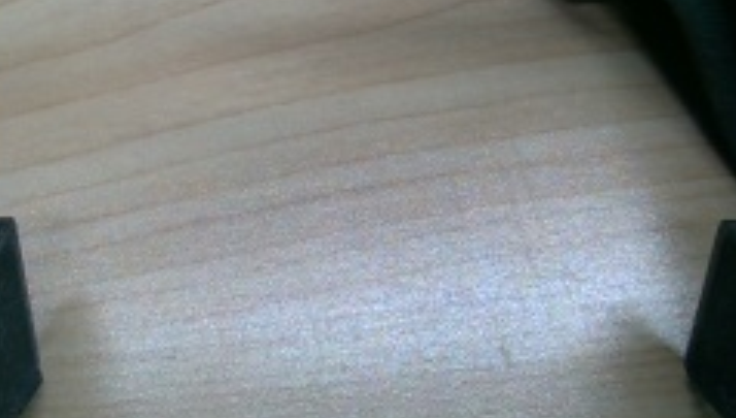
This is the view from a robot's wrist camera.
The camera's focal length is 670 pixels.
Question: Find the distance between the surface at (391, 125) and the surface at (245, 82).
Answer: roughly 3 centimeters

Question: What is the distance between the camera and the surface at (289, 270)?
Answer: Approximately 10 centimeters.

Question: Give me the depth of the surface at (524, 236).
Answer: It's 11 centimeters away.

Question: Depth of the surface at (391, 125) from the viewer?
Answer: 12 centimeters from the camera.

